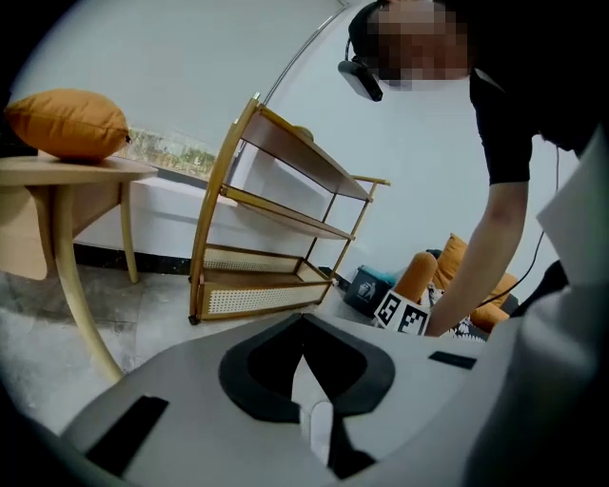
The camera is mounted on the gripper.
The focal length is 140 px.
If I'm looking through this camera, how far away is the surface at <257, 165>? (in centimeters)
56.7
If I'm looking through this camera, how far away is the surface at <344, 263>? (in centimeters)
130.3
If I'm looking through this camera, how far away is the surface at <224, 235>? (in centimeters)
63.0
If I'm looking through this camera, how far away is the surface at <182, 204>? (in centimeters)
44.6
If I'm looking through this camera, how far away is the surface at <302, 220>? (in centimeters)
45.4
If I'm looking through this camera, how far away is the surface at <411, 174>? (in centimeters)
100.1
